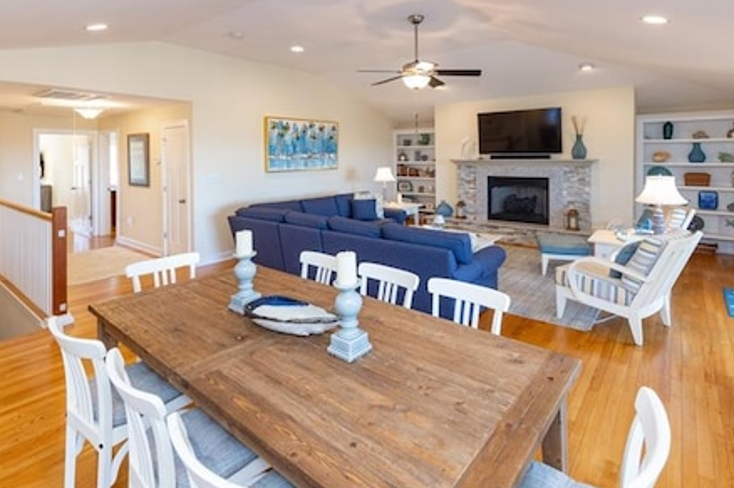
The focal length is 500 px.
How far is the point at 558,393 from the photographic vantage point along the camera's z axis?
152cm

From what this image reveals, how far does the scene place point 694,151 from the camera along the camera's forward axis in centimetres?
715

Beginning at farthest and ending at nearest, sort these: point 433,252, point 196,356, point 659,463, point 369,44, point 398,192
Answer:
point 398,192, point 369,44, point 433,252, point 196,356, point 659,463

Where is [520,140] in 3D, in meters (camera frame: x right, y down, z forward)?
(2.43, -1.63, 7.88)

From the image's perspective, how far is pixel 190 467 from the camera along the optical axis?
3.42 feet

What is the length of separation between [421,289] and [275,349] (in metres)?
2.45

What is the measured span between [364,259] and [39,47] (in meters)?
3.58

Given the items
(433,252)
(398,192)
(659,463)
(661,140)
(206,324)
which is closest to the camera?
(659,463)

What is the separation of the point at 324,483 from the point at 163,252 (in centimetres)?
697

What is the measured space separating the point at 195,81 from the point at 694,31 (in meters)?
5.47

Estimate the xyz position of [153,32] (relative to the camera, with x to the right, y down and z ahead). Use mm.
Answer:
(-1977, -1949, 4747)

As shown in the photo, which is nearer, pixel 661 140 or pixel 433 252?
pixel 433 252

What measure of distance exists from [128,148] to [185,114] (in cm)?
193

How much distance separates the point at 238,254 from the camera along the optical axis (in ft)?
7.76

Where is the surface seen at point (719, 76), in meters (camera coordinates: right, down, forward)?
(3.69, -1.74, 5.17)

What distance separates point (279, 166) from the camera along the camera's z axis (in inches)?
304

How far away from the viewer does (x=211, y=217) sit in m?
6.91

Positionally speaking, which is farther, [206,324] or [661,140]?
[661,140]

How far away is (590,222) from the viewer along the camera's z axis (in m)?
7.50

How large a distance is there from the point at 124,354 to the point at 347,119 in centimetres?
622

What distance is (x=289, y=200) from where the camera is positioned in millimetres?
7721

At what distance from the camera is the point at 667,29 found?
11.8ft

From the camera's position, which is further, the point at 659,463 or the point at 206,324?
the point at 206,324
